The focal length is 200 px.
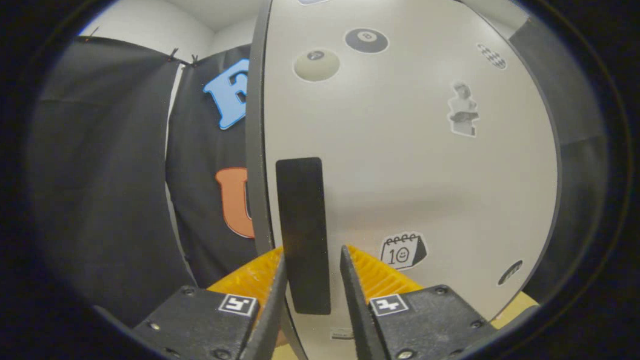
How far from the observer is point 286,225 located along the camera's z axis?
0.12m

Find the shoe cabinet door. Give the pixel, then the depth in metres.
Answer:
[403, 179], 0.153 metres

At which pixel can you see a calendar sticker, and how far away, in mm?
(402, 250), 152 mm

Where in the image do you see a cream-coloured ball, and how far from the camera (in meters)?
[316,64], 0.158 meters

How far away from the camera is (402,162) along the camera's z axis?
152mm

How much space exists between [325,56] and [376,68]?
5.1 centimetres

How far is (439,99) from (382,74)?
0.06m

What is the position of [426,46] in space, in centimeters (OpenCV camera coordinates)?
(11.6, -16.2, 14.0)

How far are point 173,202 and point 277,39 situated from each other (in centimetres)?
95.8

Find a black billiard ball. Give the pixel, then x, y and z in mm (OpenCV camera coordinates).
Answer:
[366,40], at (49, -163, 150)

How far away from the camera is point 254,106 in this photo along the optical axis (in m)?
0.17

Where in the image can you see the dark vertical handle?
[303, 234]

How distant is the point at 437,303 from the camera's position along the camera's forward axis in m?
0.06

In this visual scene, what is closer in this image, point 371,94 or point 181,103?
point 371,94

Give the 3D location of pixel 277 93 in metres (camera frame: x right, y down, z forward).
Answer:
(-0.038, -0.091, 0.164)

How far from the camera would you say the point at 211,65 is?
786 mm

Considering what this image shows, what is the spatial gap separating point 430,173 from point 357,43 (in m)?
0.16

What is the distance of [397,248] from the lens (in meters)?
0.15

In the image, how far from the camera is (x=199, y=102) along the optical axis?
77.6 cm

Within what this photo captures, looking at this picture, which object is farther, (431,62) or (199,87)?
(199,87)

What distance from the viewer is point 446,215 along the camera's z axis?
5.69 inches
